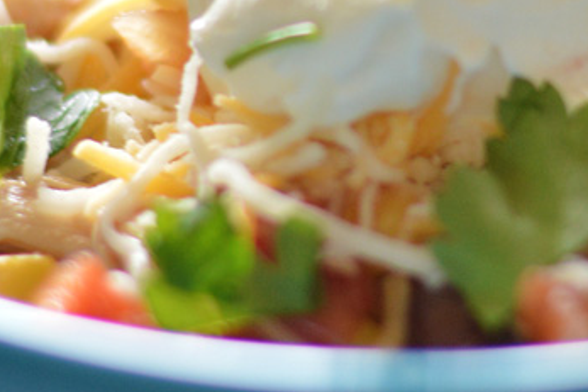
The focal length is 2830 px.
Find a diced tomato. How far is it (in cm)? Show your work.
Pixel: (90, 292)
Opposite edges: (46, 279), (149, 313)
Apparent size = √((149 − 46)² + (313 − 279)²) = 108 px
Actual size ≈ 1.0 cm
Distance = focal length × actual size / apparent size = 2830 × 1.0 / 108 = 26.2 cm
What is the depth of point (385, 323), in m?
0.271
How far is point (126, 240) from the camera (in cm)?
27.9
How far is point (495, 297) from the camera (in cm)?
26.2
